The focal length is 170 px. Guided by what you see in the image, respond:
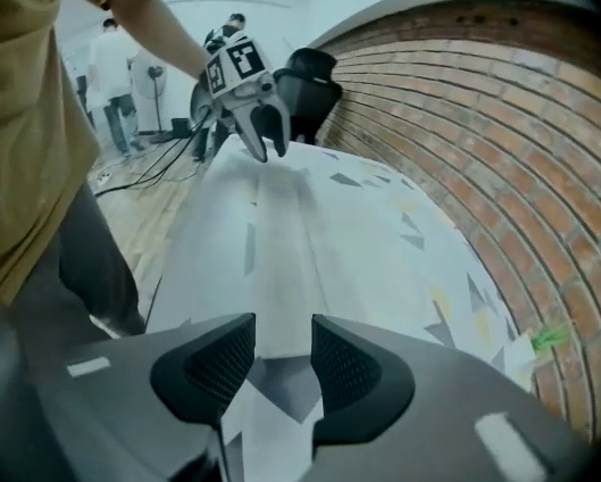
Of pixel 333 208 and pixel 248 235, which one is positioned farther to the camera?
pixel 333 208

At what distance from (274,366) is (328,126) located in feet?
4.683

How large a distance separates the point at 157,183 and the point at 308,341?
1.802 metres

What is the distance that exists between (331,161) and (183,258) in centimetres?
44.8

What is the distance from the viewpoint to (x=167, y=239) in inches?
35.01

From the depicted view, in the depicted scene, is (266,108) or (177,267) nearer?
(177,267)

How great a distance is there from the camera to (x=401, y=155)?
56.7 cm

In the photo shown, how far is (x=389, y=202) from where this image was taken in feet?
1.232

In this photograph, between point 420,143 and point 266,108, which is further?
point 420,143

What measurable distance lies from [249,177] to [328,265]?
213 mm

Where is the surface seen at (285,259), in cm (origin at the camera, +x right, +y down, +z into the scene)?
(-1.7, 2.1, 19.2)

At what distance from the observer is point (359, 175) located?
445 millimetres

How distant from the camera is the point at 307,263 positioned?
0.197 meters

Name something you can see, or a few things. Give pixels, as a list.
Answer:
- brick wall [532,131]

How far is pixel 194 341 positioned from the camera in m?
0.065

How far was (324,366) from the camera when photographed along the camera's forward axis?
0.313 ft

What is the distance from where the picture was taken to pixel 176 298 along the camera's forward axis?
0.127 meters

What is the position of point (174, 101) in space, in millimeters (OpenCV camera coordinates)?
(-1754, -1990, 1594)
